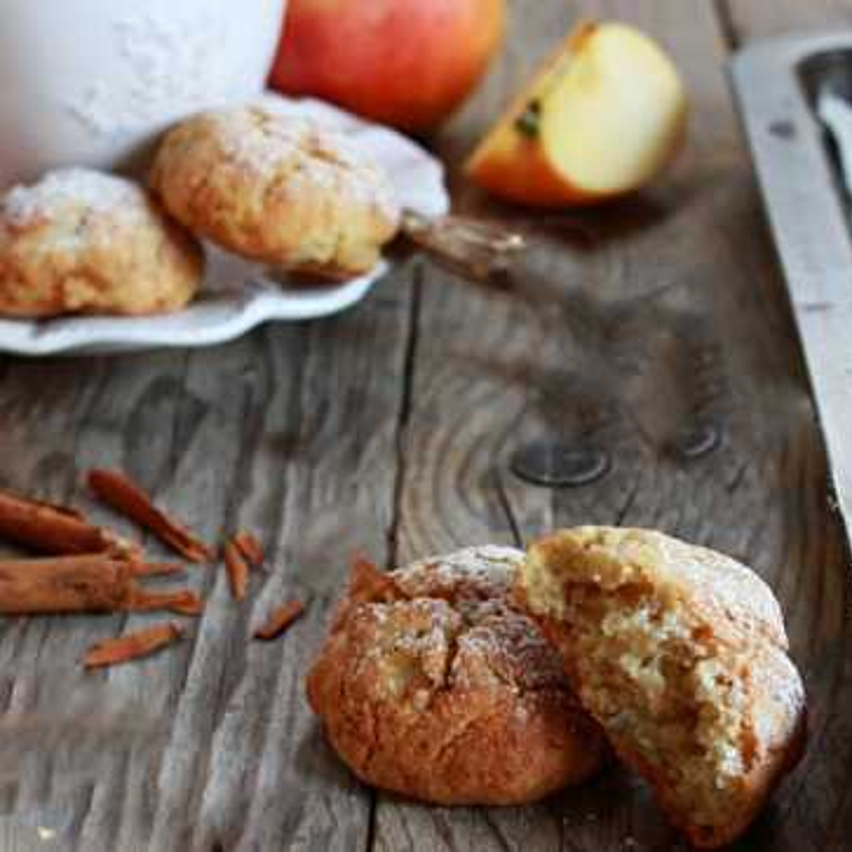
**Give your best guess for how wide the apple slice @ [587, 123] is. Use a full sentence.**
Measured across, the apple slice @ [587, 123] comes to 1.8 in.

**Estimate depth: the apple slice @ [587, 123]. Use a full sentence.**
The camera sees the apple slice @ [587, 123] at a depth of 30.9 in.

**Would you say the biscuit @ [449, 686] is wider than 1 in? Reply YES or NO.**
YES

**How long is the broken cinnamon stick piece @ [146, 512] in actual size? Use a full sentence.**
Lengthwise, the broken cinnamon stick piece @ [146, 512] comes in at around 1.3 in.

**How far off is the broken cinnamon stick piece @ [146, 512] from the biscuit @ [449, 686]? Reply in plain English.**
Straight-line distance, the biscuit @ [449, 686] to the broken cinnamon stick piece @ [146, 512]: 4.7 in.

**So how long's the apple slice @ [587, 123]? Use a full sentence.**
Judging from the image, the apple slice @ [587, 123] is about 2.5 in long.

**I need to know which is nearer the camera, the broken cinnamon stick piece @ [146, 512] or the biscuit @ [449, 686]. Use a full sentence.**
Between the broken cinnamon stick piece @ [146, 512] and the biscuit @ [449, 686], the one that comes first in depth is the biscuit.

